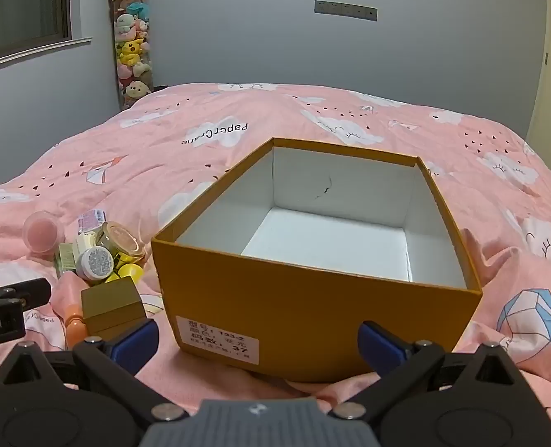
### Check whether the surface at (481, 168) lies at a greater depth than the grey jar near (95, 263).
yes

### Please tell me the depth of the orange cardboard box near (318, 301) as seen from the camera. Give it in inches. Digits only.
7.2

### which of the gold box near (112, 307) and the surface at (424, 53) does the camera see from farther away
surface at (424, 53)

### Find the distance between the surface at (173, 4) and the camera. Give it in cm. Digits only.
174.1

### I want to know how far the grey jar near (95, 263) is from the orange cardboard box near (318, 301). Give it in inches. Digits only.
10.4

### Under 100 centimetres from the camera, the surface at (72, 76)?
no

